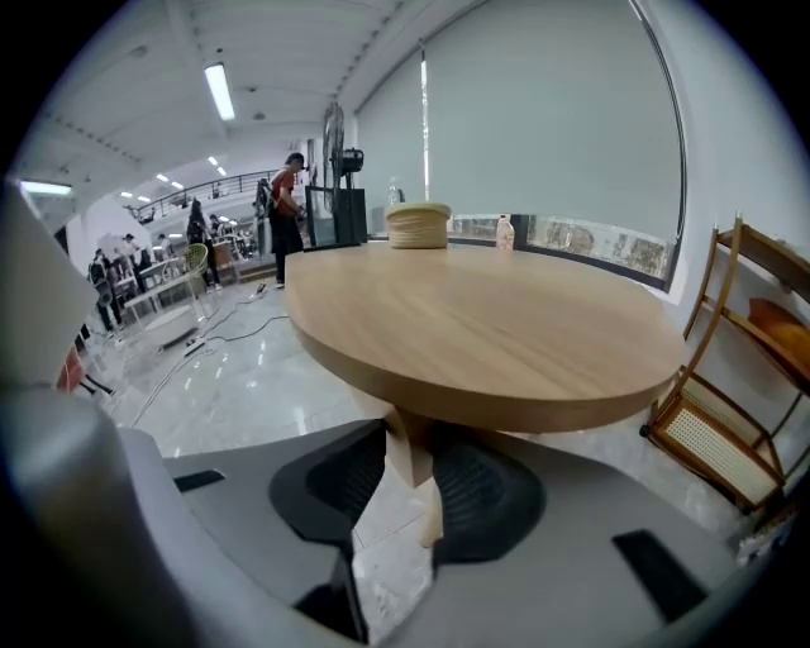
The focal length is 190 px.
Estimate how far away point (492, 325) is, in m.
0.084
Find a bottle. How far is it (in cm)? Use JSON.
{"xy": [504, 234], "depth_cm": 106.7}
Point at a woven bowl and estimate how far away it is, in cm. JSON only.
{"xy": [418, 225], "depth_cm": 39.5}
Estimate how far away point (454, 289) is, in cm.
13.7
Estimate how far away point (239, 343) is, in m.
1.029
